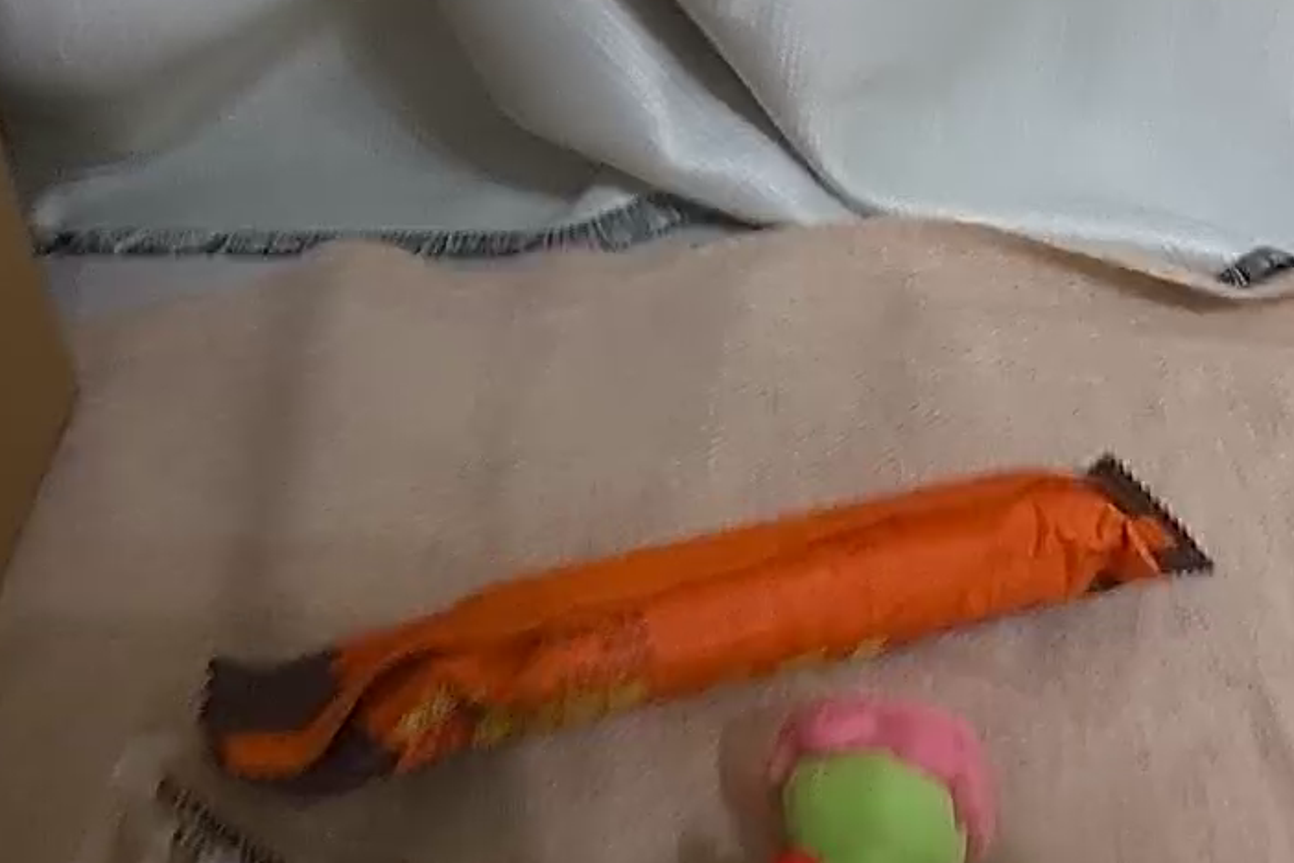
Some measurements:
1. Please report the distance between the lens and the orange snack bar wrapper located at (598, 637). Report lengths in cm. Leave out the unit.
14.2
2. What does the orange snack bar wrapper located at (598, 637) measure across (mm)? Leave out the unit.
20
